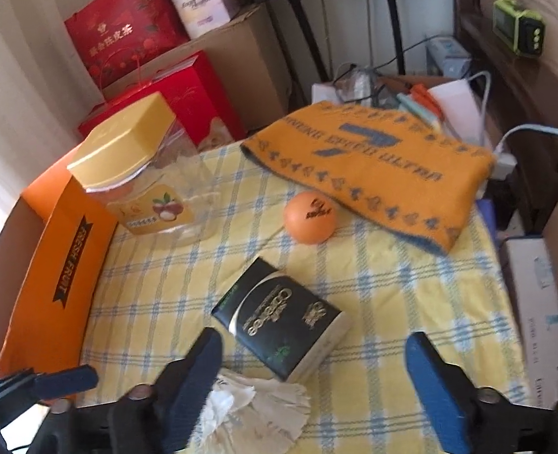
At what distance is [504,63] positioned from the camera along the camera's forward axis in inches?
13.70

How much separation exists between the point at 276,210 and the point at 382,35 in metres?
0.78

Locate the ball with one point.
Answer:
[311, 219]

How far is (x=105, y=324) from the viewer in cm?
25.6

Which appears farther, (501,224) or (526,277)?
(501,224)

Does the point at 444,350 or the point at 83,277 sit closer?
the point at 444,350

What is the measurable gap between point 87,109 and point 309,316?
2.368 ft

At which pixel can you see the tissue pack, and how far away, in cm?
(283,319), 16.9 cm

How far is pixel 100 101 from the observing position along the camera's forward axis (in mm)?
586

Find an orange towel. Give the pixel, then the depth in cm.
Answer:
(369,167), 24.0 cm

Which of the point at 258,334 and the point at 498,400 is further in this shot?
the point at 258,334

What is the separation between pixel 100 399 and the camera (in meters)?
0.21

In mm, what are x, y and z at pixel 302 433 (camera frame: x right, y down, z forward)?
(11, 121, 148)

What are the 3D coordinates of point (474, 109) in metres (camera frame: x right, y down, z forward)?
(0.390, -0.253, 0.495)

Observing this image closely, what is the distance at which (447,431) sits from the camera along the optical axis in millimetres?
60

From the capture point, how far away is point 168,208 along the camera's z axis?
0.24m

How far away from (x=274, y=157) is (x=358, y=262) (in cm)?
14.0

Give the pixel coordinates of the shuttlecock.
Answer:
[251,422]

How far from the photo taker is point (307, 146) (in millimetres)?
288

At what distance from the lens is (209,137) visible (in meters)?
0.59

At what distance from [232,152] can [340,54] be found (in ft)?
2.25
